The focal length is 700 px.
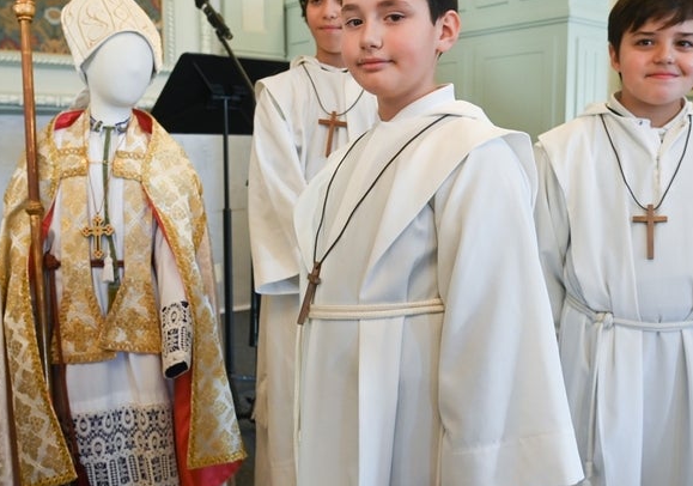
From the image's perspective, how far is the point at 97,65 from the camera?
1658 millimetres

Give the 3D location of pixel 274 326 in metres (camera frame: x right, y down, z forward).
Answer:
(-0.19, 0.22, 1.86)

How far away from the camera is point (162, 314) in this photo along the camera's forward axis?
1710 mm

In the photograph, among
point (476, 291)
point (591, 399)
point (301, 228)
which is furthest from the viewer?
point (591, 399)

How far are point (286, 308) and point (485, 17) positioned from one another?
2.61 meters

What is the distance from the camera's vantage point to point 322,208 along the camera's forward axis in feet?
3.94

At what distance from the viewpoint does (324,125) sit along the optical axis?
192cm

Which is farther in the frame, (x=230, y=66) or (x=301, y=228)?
(x=230, y=66)

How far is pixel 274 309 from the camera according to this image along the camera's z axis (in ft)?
6.13

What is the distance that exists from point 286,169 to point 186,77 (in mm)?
1062

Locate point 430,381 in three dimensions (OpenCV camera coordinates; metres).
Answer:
(0.12, 0.20, 1.03)

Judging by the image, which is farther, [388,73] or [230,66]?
[230,66]

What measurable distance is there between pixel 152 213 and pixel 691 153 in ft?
4.13

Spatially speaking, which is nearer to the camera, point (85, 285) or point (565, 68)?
point (85, 285)

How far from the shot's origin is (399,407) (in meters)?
1.04

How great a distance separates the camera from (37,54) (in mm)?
3872

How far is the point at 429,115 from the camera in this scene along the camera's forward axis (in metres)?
1.07

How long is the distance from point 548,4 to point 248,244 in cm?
250

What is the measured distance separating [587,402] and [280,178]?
94 cm

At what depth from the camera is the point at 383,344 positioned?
40.2 inches

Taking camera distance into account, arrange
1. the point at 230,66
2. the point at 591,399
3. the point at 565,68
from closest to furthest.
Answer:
the point at 591,399
the point at 230,66
the point at 565,68

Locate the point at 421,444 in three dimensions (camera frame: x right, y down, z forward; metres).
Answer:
(0.11, 0.30, 1.04)

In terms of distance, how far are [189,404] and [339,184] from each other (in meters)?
0.87
